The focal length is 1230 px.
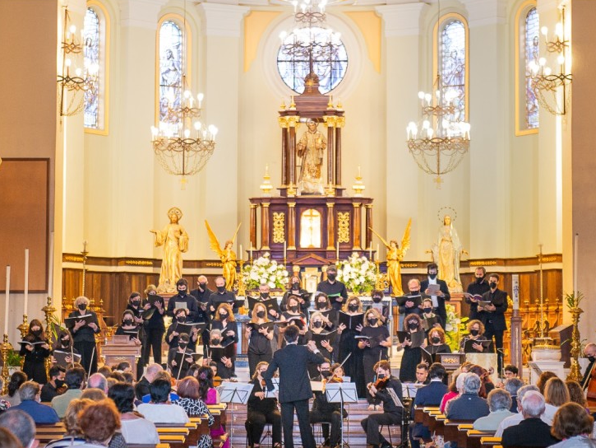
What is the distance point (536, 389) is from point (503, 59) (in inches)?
658

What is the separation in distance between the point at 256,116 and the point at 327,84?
5.80 ft

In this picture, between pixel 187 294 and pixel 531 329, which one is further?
pixel 531 329

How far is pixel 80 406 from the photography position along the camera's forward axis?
7.71 metres

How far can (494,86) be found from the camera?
25.2 meters

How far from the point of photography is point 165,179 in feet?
84.1

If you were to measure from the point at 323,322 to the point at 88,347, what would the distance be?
11.1ft

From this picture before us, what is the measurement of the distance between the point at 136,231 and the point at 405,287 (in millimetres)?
5589

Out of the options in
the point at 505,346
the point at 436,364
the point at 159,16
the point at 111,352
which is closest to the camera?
the point at 436,364

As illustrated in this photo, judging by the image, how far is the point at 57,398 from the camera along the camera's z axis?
11.8 metres

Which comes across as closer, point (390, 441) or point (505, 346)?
point (390, 441)

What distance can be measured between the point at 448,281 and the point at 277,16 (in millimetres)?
7376

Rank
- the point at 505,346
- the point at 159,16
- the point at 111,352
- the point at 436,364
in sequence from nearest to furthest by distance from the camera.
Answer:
1. the point at 436,364
2. the point at 111,352
3. the point at 505,346
4. the point at 159,16

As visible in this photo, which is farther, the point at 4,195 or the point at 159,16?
the point at 159,16

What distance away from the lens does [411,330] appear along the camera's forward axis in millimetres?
17495

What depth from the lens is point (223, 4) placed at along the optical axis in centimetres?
2605

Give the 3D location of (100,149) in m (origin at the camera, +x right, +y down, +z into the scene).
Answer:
(-3.98, -1.50, 24.83)

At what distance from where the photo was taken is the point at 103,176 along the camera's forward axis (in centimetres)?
2483

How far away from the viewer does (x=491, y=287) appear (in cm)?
1968

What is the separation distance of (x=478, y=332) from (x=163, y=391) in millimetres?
8864

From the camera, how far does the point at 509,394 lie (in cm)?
1082

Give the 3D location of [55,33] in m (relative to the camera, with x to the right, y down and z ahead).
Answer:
(-3.82, -3.00, 19.42)

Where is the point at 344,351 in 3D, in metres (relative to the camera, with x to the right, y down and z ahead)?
(0.70, 1.89, 18.35)
